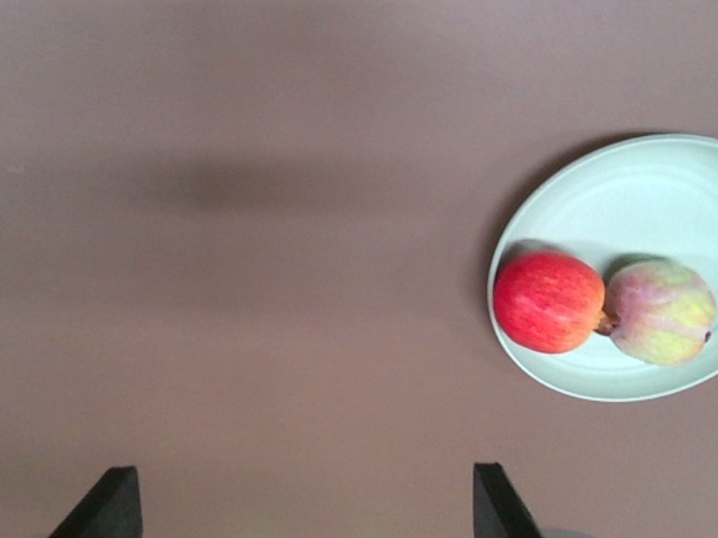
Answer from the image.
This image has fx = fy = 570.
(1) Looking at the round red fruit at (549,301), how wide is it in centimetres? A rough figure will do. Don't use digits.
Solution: eight centimetres
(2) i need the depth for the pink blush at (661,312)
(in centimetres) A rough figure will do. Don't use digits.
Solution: thirty-nine centimetres
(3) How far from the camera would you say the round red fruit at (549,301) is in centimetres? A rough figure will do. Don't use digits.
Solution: thirty-nine centimetres
